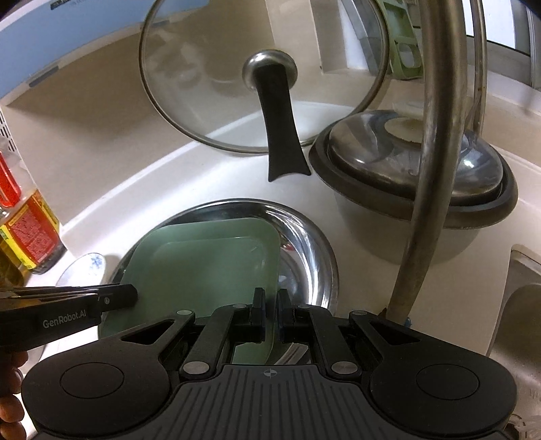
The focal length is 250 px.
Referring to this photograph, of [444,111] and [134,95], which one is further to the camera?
[134,95]

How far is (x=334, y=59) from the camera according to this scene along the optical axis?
36.7 centimetres

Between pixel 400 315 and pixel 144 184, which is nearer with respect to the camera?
pixel 400 315

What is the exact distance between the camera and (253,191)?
1.126ft

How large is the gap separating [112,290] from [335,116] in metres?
0.409

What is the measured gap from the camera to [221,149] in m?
0.396

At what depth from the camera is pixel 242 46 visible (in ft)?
1.175

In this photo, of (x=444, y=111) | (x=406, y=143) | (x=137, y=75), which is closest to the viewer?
(x=444, y=111)

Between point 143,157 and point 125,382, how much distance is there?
14.22 inches

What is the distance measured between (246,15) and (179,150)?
27.9cm

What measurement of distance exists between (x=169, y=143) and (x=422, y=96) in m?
0.388

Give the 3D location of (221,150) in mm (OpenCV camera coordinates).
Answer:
(-80, -140, 412)

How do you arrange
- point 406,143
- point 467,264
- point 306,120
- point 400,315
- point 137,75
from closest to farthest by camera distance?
point 400,315, point 406,143, point 467,264, point 137,75, point 306,120

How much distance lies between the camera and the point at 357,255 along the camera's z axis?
22.9 centimetres

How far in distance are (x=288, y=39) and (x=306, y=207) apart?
0.332 m

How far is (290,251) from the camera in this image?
0.663 ft

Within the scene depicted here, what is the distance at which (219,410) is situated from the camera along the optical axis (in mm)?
42

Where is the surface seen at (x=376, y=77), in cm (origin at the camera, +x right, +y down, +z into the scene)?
(16.5, -23.8, 31.0)

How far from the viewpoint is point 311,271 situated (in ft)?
0.610

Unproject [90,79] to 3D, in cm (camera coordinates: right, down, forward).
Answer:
(-23.6, -20.3, 22.5)

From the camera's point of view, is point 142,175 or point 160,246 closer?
point 160,246

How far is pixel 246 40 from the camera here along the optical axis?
1.166ft

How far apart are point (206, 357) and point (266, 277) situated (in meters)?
0.108
